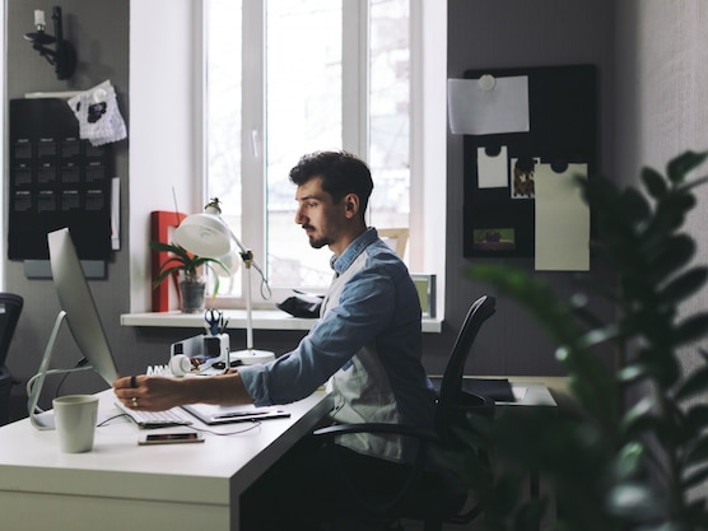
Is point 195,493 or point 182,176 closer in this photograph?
point 195,493

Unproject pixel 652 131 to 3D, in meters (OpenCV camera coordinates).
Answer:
(0.77, -0.35, 1.97)

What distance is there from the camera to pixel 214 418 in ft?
5.66

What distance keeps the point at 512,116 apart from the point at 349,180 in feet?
2.80

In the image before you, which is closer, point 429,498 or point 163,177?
point 429,498

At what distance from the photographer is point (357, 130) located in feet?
10.6

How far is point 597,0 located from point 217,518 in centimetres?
212

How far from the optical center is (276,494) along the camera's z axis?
191 cm

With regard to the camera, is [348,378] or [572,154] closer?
[348,378]

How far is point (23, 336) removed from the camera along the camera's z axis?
3.12 meters

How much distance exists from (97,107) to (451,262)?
1533 millimetres

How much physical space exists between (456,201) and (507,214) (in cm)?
18

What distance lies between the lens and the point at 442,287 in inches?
111

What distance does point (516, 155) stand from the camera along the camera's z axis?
2.61 meters

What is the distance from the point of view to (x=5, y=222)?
3.18m

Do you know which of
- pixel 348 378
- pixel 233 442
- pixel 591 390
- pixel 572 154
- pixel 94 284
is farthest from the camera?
pixel 94 284

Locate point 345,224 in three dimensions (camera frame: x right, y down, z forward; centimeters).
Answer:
(-2, -11, 202)

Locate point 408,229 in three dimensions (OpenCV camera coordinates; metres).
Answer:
(0.22, -0.14, 3.06)

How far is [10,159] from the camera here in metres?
3.13

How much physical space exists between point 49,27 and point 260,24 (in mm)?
884

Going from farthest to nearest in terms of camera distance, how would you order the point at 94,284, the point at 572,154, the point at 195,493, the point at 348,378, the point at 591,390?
the point at 94,284 → the point at 572,154 → the point at 348,378 → the point at 195,493 → the point at 591,390

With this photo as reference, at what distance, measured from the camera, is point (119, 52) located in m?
3.03

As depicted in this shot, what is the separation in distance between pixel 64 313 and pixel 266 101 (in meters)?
1.94
